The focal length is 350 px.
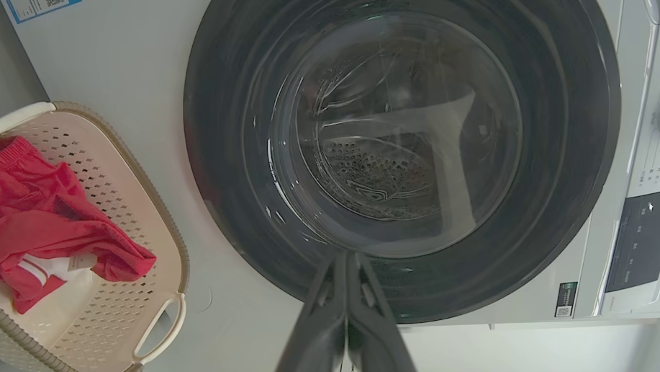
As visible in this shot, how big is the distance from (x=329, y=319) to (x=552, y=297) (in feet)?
1.51

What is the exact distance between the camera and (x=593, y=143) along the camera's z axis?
0.34 metres

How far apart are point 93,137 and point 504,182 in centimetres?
48.2

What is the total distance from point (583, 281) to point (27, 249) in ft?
1.95

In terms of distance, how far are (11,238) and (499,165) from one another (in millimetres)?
501

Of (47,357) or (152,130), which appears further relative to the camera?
(152,130)

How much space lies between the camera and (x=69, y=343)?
1.367ft

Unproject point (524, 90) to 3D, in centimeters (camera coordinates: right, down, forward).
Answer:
(21.0, -10.3, 37.7)

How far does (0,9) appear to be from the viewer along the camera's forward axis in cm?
43.1

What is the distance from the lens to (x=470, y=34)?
0.38 m

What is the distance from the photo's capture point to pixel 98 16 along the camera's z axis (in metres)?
0.41

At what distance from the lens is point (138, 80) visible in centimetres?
43.8

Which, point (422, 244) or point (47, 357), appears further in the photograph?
point (422, 244)

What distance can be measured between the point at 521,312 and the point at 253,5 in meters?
0.48

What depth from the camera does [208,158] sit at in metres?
0.43

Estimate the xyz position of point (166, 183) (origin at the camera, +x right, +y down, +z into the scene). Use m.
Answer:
(-0.220, -0.002, 0.494)

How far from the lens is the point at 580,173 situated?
348 millimetres

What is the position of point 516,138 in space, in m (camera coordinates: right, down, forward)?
(0.212, -0.054, 0.396)

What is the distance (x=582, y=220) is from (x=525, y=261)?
0.243 feet

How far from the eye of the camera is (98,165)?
17.59 inches
